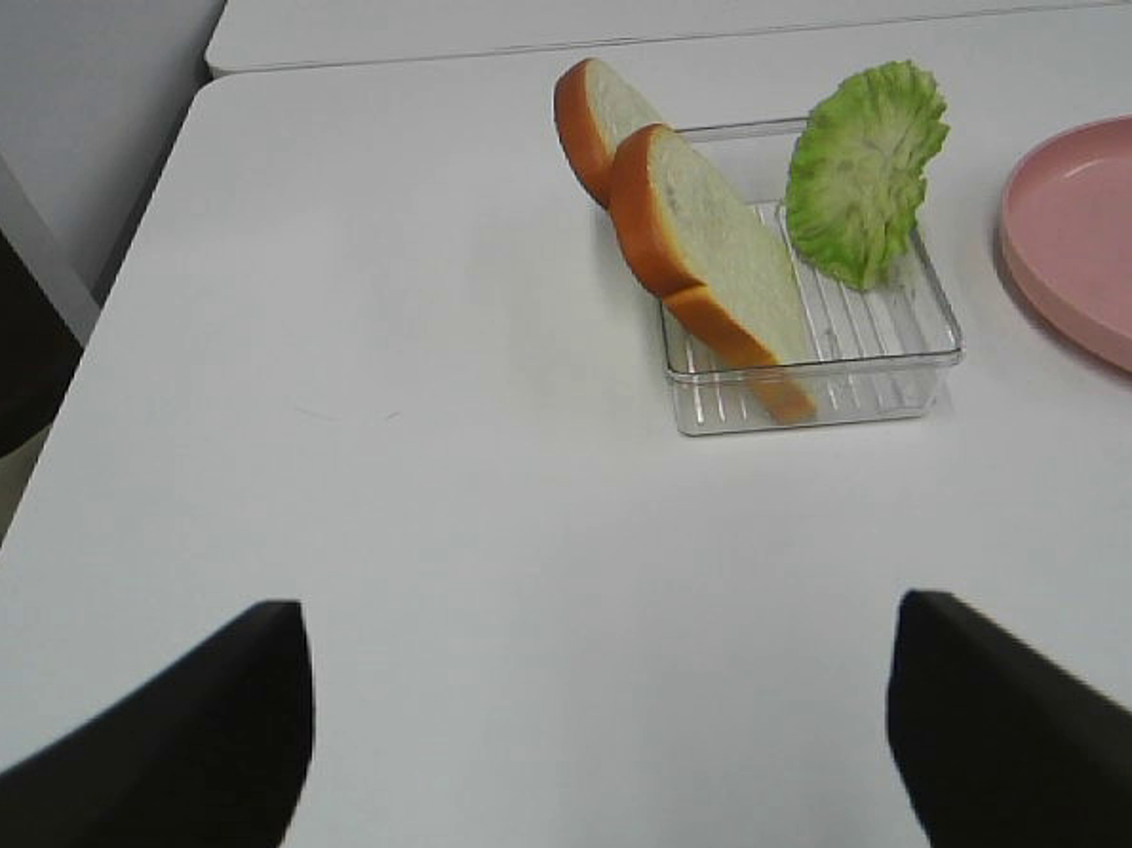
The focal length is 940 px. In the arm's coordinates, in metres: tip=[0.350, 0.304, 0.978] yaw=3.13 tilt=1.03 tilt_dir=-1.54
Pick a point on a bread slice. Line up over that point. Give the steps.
Bread slice: pixel (697, 246)
Where the gripper would land: below the picture
Error right in the picture ≈ 0.036 m
Error up in the picture ≈ 0.258 m
Picture right, in the arm's axes = (cos(yaw), sin(yaw)) = (cos(3.13), sin(3.13)) = (-1.000, 0.012)
Picture up, in the arm's axes = (-sin(yaw), cos(yaw)) = (-0.012, -1.000)
Move = error right · picture right + error up · picture up = 0.036 · (-1.000, 0.012) + 0.258 · (-0.012, -1.000) = (-0.039, -0.258) m
Goal = tip + move = (0.350, 0.304) + (-0.039, -0.258) = (0.311, 0.046) m
Length of the move = √((-0.039)² + (-0.258)²) = 0.261 m
Lined up before moving (within 0.02 m)? 0.261 ≥ 0.02, so no
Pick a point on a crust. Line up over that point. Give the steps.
Crust: pixel (583, 141)
Where the gripper would land: below the picture
Error right in the picture ≈ -0.014 m
Error up in the picture ≈ 0.308 m
Picture right, in the arm's axes = (cos(yaw), sin(yaw)) = (cos(3.13), sin(3.13)) = (-1.000, 0.012)
Picture up, in the arm's axes = (-sin(yaw), cos(yaw)) = (-0.012, -1.000)
Move = error right · picture right + error up · picture up = -0.014 · (-1.000, 0.012) + 0.308 · (-0.012, -1.000) = (0.010, -0.308) m
Goal = tip + move = (0.350, 0.304) + (0.010, -0.308) = (0.360, -0.004) m
Length of the move = √(0.010² + (-0.308)²) = 0.308 m
Lined up before moving (within 0.02 m)? 0.308 ≥ 0.02, so no
